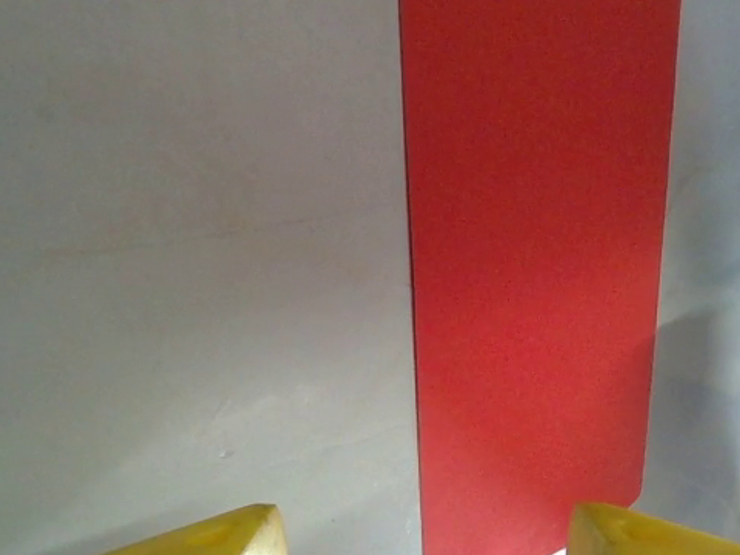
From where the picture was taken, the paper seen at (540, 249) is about 16.0 cm away.
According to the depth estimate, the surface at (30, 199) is 8.9 cm from the camera.
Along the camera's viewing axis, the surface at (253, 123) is 10.5 cm out.
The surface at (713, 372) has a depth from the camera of 25.3 cm.
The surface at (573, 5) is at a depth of 14.6 cm.
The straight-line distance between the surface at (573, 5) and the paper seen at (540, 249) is 6.0 cm.
